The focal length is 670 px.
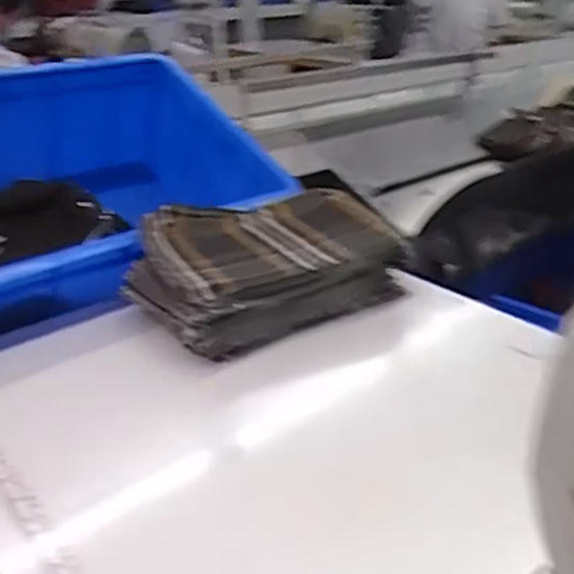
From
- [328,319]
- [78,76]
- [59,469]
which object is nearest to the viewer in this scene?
[59,469]

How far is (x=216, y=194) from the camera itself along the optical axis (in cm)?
106.6

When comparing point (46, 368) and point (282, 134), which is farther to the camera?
point (282, 134)

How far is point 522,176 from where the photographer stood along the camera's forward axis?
56.52 inches

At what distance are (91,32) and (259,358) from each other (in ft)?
5.632

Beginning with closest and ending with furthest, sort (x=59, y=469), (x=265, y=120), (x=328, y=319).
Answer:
(x=59, y=469) < (x=328, y=319) < (x=265, y=120)

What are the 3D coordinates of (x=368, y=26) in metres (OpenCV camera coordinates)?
(0.338, -1.086, 2.766)

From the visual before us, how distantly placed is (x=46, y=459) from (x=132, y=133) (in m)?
0.539

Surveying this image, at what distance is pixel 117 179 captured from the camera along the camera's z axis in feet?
3.417

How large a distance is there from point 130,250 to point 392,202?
27.82 inches

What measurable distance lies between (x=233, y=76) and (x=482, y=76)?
0.925 metres

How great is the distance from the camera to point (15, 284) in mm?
655

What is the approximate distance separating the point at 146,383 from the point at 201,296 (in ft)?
0.323

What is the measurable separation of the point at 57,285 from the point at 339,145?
32.31 inches

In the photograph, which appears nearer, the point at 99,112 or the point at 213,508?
the point at 213,508

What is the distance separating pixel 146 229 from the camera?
0.713 metres

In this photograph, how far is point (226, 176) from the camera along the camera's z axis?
1046 mm

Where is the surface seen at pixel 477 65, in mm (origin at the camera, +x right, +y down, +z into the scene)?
(499, -579, 1746)

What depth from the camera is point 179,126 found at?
0.999m

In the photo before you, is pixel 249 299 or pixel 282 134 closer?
pixel 249 299

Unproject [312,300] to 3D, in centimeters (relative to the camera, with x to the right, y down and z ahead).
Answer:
(2.6, 1.4, 69.3)

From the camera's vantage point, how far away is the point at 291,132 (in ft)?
4.348

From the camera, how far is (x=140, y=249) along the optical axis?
72.2 centimetres
